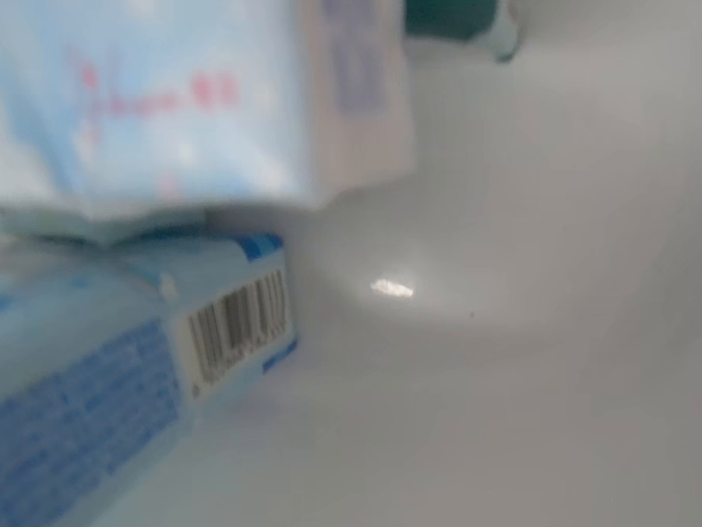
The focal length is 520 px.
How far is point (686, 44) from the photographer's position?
0.07m

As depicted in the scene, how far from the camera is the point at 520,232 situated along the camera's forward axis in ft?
0.29

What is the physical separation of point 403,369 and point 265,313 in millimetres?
28

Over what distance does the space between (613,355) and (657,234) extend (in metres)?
0.02

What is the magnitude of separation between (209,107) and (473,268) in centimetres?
5.6

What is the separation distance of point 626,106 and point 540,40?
1.5cm

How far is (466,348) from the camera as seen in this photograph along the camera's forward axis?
0.09 metres

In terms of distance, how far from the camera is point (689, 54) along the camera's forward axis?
0.236 feet

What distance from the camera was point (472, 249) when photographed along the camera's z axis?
0.09 m

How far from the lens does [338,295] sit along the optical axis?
9.8 cm

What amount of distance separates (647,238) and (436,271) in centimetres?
3.3

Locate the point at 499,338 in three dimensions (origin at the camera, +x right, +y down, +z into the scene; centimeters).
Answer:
(2.7, 1.3, 9.2)

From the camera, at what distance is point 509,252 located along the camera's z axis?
0.294ft

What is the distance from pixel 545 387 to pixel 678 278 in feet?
0.09

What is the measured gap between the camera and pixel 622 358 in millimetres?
83

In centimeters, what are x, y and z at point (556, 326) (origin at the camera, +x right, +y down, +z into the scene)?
(3.5, 1.0, 8.8)

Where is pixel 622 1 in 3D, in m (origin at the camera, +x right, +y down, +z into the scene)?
(0.035, -0.031, 0.073)

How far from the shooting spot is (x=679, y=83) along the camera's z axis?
0.07 m
